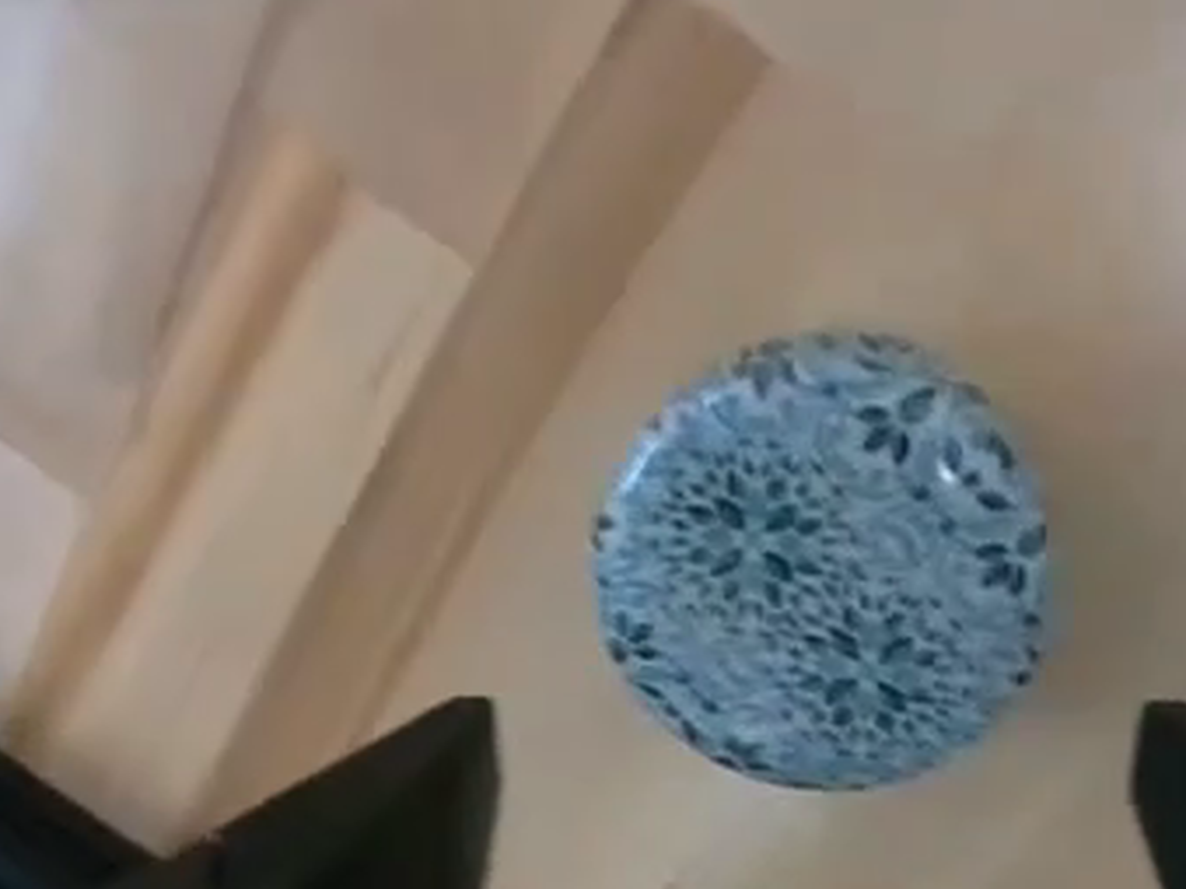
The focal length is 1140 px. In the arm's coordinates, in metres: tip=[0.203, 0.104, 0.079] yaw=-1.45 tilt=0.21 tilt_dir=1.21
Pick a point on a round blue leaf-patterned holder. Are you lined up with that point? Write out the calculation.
Round blue leaf-patterned holder: at (823, 516)
Where the gripper would land: (857, 615)
Offset right in the picture ≈ -0.004 m
Offset up in the picture ≈ 0.014 m
Picture right, in the arm's axes = (cos(yaw), sin(yaw)) = (cos(-1.45), sin(-1.45)) = (0.121, -0.993)
Picture up, in the arm's axes = (-sin(yaw), cos(yaw)) = (0.993, 0.121)
Move = offset right · picture right + offset up · picture up = -0.004 · (0.121, -0.993) + 0.014 · (0.993, 0.121) = (0.013, 0.006) m
New position = tip + move = (0.203, 0.104) + (0.013, 0.006) = (0.216, 0.110) m
Length of the move = √(0.013² + 0.006²) = 0.014 m
Lined up (within 0.02 m)? 0.014 < 0.02, so yes
